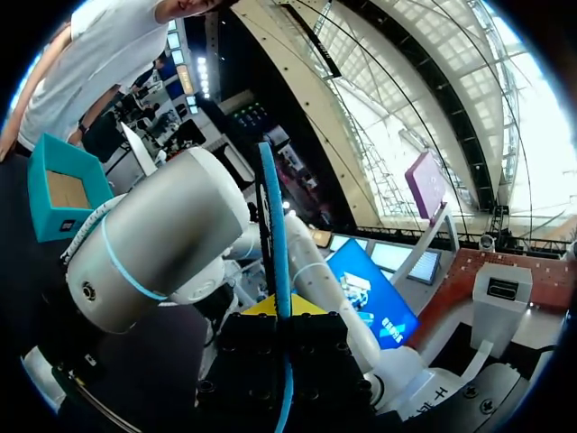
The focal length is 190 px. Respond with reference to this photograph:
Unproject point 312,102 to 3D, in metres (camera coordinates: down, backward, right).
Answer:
(-4.078, -5.615, 0.877)

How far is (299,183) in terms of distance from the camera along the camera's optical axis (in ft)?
22.375

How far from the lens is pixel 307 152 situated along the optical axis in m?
6.645

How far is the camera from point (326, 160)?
6567 mm

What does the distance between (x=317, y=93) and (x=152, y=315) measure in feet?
23.281

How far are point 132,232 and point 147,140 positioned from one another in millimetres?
6482

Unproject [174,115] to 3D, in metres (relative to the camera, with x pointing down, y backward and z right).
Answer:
(-3.841, -5.304, -4.108)

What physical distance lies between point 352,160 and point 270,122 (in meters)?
3.360

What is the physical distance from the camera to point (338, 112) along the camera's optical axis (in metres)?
5.726

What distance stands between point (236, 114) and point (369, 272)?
281.96 inches

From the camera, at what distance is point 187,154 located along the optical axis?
0.433ft

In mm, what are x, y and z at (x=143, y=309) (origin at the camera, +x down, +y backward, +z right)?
(77, -117, -124)

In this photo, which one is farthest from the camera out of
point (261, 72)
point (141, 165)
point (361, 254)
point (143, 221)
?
point (261, 72)

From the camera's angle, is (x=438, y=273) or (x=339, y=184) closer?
(x=438, y=273)

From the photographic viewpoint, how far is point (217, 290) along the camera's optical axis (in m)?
1.445

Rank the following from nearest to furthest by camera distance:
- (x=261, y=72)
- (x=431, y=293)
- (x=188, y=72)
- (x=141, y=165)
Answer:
(x=141, y=165), (x=431, y=293), (x=188, y=72), (x=261, y=72)

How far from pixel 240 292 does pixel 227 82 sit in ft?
24.728

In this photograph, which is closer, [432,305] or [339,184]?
[432,305]

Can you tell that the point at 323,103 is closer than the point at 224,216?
No

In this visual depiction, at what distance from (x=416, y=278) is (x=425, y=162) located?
1.641 meters

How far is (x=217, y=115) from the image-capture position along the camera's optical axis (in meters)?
6.234

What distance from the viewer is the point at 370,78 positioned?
4236 mm

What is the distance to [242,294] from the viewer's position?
1.859 meters
